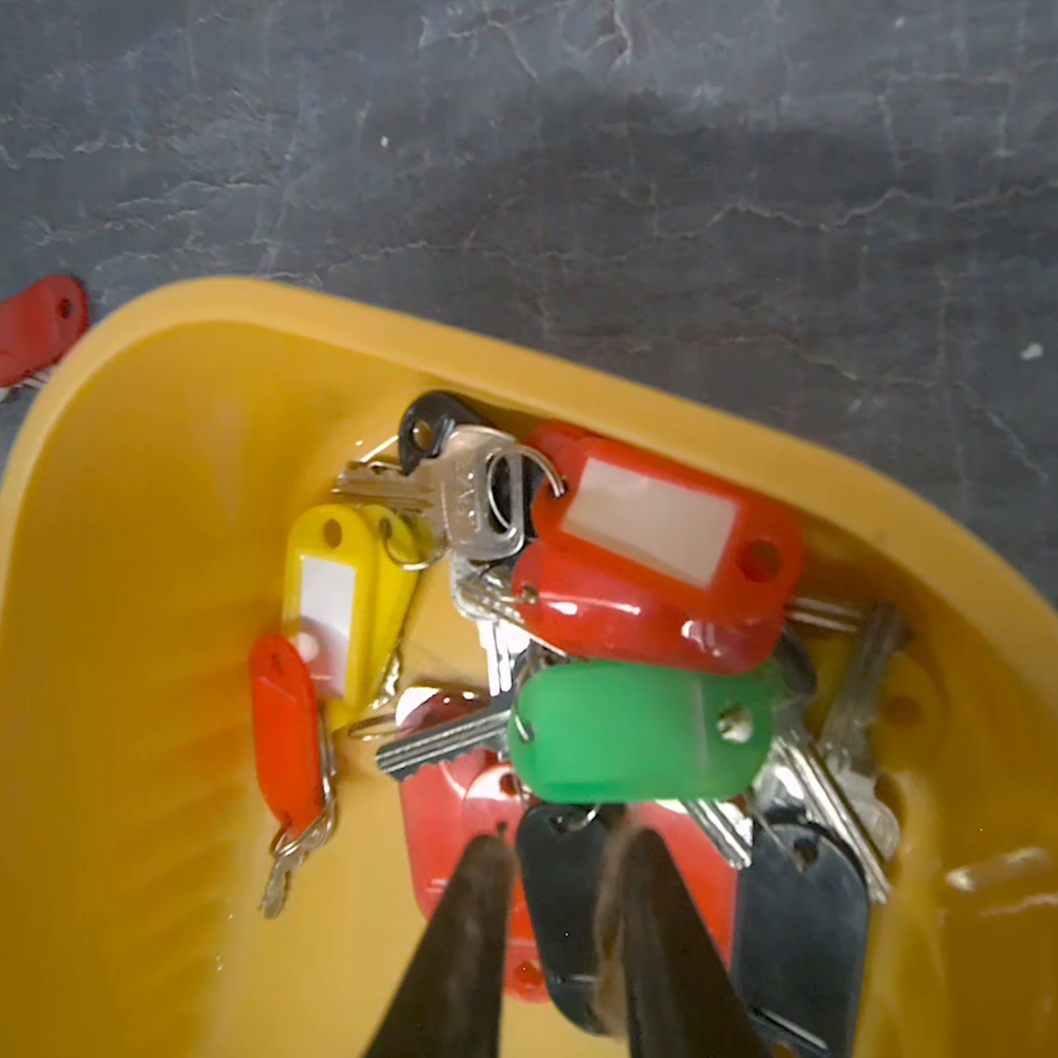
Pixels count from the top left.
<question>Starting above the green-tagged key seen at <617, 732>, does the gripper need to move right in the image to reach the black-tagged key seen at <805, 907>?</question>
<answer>Yes.</answer>
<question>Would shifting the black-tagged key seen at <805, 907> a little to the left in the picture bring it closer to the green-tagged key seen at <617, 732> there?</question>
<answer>Yes.</answer>
